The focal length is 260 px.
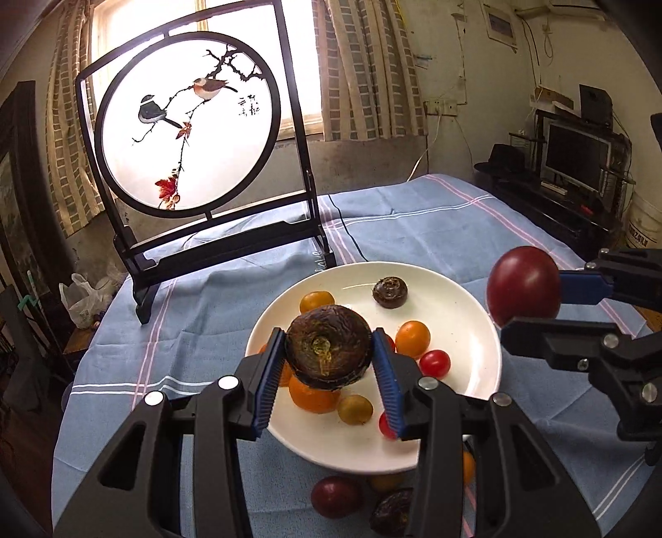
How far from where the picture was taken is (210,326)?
326 millimetres

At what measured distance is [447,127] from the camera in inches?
39.57

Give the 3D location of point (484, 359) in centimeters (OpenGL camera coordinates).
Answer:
(15.3, -8.5, -20.3)

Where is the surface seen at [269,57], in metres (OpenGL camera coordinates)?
(-0.089, 0.330, -0.279)

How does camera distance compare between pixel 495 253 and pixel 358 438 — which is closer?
pixel 358 438

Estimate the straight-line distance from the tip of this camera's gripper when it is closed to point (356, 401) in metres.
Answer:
0.10

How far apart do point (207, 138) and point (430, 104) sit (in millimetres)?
1087

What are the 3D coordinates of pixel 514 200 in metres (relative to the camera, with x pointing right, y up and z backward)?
(0.843, 0.323, -0.887)

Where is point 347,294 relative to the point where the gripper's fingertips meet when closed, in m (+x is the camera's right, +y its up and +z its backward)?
(0.026, 0.006, -0.194)

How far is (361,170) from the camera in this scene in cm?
108.5

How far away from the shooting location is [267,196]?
1.07m

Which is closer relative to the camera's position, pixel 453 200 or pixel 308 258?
pixel 308 258

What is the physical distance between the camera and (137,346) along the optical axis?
298 millimetres

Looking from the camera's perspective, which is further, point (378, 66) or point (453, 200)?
point (378, 66)

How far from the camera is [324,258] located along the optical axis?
0.40m

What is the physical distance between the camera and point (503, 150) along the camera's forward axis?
2.922 feet

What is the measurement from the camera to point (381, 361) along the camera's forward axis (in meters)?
0.10

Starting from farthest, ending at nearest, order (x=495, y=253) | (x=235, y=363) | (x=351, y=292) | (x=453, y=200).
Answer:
1. (x=453, y=200)
2. (x=495, y=253)
3. (x=351, y=292)
4. (x=235, y=363)

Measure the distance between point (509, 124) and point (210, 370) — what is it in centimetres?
168.0

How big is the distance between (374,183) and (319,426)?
1.11 metres

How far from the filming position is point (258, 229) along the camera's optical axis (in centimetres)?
41.2

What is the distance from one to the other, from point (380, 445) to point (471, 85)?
4.854 ft

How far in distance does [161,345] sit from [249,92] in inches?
15.28

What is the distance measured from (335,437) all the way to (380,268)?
0.711 feet

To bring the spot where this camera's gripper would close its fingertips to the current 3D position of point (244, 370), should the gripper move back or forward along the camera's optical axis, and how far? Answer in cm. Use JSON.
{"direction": "back", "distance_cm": 4.2}

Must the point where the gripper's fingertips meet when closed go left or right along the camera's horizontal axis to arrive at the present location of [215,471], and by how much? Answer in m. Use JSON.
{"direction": "left", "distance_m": 0.026}

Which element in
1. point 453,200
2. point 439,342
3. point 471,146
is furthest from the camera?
point 471,146
